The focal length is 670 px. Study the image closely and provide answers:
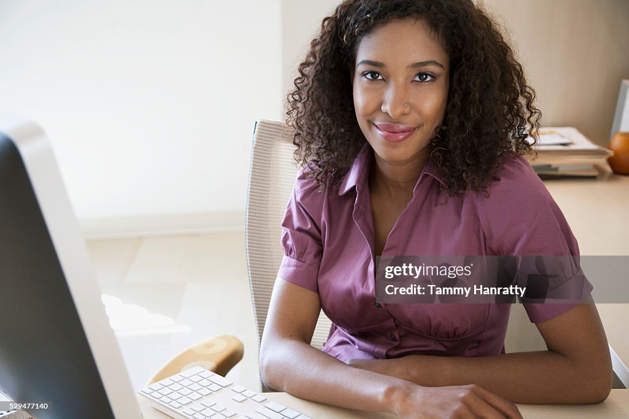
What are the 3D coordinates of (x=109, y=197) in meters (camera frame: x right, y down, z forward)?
(-1.01, -0.06, 3.29)

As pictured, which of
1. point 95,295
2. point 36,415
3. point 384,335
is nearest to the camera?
point 95,295

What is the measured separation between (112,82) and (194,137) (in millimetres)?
453

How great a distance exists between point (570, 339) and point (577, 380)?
0.25 ft

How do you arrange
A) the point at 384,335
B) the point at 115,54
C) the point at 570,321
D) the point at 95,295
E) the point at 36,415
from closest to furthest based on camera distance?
the point at 95,295, the point at 36,415, the point at 570,321, the point at 384,335, the point at 115,54

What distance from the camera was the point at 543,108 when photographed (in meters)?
2.40

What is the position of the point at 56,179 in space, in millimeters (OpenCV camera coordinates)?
(-191, -22, 495)

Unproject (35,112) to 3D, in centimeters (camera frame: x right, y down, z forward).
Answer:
(-128, -45, 308)

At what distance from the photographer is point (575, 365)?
3.34 feet

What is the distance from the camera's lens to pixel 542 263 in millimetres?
1080

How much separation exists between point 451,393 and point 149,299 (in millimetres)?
2016

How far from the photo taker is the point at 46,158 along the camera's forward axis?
0.49 metres

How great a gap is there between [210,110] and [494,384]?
7.97 feet

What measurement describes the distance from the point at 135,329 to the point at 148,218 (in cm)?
89

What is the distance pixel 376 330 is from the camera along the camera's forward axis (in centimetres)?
123

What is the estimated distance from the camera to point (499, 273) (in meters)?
1.15

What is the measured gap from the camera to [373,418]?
926 millimetres

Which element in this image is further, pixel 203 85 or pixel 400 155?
pixel 203 85

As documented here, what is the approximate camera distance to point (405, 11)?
1.15 meters

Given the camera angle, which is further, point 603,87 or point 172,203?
point 172,203

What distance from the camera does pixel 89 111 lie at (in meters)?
3.12

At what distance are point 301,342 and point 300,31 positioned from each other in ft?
5.32

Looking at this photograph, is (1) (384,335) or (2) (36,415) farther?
(1) (384,335)
